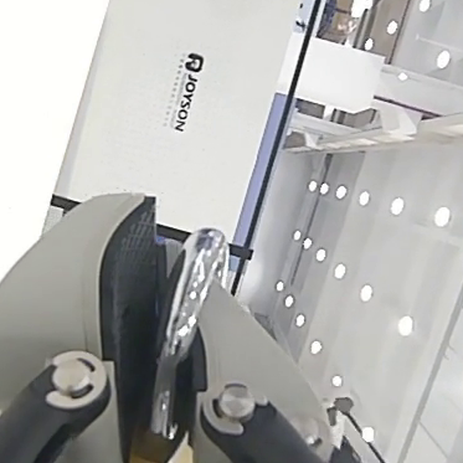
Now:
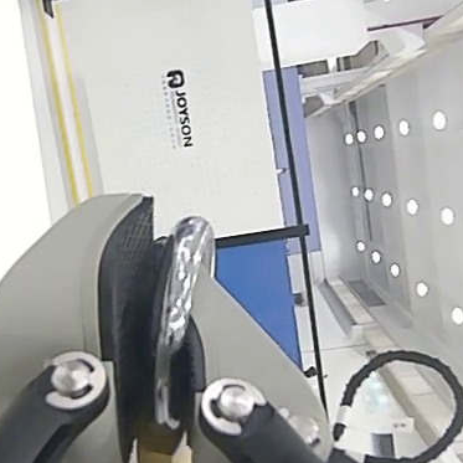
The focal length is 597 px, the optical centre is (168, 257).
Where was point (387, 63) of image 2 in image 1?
[376, 135]
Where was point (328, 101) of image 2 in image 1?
[310, 143]
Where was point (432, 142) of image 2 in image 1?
[382, 222]
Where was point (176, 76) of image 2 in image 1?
[196, 60]
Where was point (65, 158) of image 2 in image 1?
hidden
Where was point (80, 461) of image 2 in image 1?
on the gripper
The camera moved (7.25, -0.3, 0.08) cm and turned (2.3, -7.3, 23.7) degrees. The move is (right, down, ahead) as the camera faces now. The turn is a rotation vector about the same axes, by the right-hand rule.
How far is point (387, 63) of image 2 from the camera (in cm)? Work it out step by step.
Same point in image 1: (376, 135)
Lens distortion: small
With the camera's turn undone = (376, 135) rotated by (-2.3, 7.3, -23.7) degrees = (395, 62)
Shift in x = 395 − 387 = 8 px, too small to triangulate
Depth ≈ 657.0 cm
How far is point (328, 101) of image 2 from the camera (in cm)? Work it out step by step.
Same point in image 1: (310, 143)
Lens distortion: small
With the camera's turn undone = (310, 143) rotated by (-2.3, 7.3, -23.7) degrees = (334, 99)
Shift in x = 334 − 328 = 6 px, too small to triangulate
Depth ≈ 745.4 cm
